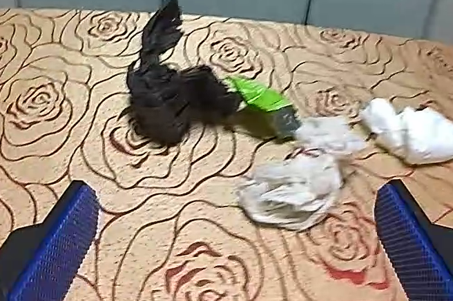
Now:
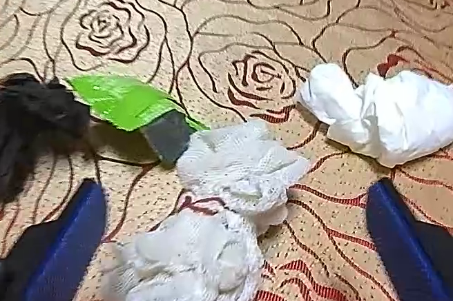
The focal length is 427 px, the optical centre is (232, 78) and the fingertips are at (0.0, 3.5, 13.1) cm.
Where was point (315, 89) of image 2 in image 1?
[373, 111]
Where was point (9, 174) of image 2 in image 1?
[180, 127]
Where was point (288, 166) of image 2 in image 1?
[360, 141]
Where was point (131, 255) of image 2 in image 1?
[265, 175]
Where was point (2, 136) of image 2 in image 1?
[184, 102]
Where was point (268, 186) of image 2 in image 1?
[350, 144]
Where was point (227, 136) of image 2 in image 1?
[326, 121]
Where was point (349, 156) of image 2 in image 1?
[387, 155]
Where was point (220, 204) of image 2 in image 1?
[321, 151]
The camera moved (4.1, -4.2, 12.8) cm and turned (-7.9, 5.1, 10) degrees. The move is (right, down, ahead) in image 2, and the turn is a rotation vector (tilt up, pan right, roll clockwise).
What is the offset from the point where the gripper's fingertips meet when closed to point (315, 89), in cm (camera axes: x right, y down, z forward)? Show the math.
Same point in image 1: (373, 111)
Lens distortion: small
Without the rotation = (373, 111) rotated by (7.9, -5.1, -10) degrees = (331, 31)
Parallax in y = 31 − 89 = -58 px
Pixels from centre = 31 − 78 = -47 px
Depth = (focal length × move down − pixels from centre × move ahead) ÷ parallax = (427 × (-4.2) − (-47) × 12.8) ÷ (-58) = (-1793.4 − (-601.6)) ÷ (-58) = -1191.8 ÷ (-58) = 20.5 cm
Right of the camera = (x − centre x) × depth ÷ focal length = (315 − 232) × 20.5 ÷ 427 = 4.0 cm
Down from the camera = (y − centre y) × depth ÷ focal length = (89 − 78) × 20.5 ÷ 427 = 0.5 cm
From the fingertips = (right, down, depth) − fingertips = (4.0, 0.5, 20.5) − (0.0, 3.5, 13.1) = (4.0, -3.0, 7.4) cm
Between the fingers? no
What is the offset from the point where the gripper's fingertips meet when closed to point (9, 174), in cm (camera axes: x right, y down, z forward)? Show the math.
Same point in image 1: (180, 127)
Lens distortion: too large to triangulate
Estimated depth ≈ 17.0 cm
Right of the camera ≈ -10.1 cm
Down from the camera ≈ 4.4 cm
From the fingertips = (right, down, depth) − fingertips = (-10.1, 4.4, 17.0) − (0.0, 3.5, 13.1) = (-10.1, 0.9, 3.9) cm
Between the fingers? no
